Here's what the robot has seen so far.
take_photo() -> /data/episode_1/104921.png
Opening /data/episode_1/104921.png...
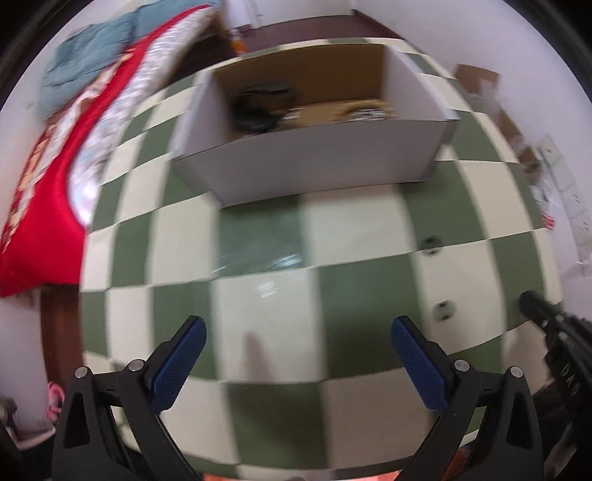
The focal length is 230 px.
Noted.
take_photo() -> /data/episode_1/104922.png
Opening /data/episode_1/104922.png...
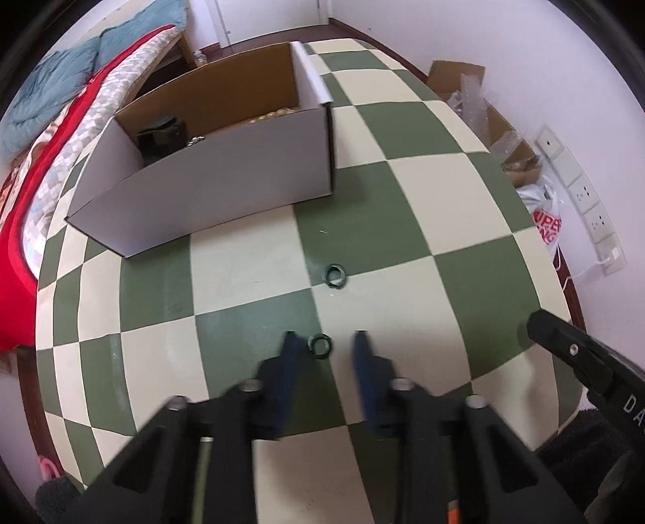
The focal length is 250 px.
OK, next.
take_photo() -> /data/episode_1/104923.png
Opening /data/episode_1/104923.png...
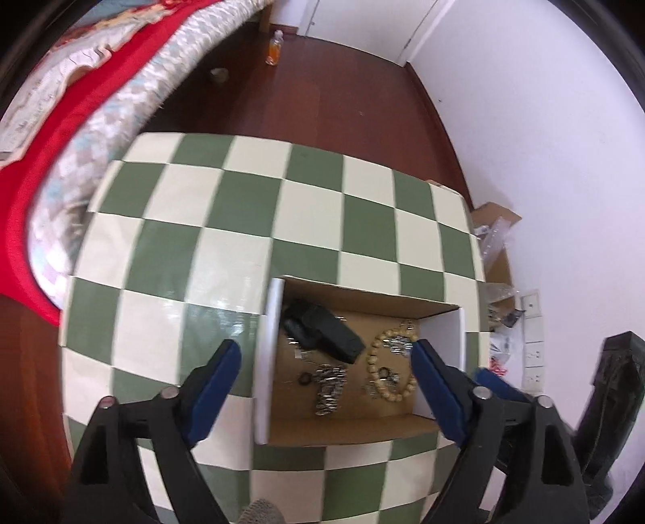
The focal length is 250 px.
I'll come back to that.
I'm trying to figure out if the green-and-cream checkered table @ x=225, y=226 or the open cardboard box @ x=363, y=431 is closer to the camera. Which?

open cardboard box

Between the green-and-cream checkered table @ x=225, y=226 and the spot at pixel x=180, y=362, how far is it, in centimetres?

14.5

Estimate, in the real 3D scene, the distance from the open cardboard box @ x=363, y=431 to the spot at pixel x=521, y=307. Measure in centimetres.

85.7

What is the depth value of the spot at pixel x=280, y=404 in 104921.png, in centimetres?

13.5

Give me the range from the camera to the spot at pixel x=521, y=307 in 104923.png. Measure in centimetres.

68.8

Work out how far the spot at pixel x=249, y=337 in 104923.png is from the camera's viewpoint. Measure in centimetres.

21.8

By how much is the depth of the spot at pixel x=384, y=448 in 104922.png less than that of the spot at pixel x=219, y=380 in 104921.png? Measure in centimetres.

3.7

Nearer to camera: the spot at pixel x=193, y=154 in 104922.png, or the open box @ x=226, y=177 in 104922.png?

spot at pixel x=193, y=154 in 104922.png

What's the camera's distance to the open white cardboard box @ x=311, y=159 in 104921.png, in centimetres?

13.7

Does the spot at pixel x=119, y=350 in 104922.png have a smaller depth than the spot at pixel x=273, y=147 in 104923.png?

yes

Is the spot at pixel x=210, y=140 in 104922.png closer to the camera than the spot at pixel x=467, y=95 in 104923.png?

yes

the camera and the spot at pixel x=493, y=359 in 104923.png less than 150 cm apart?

yes

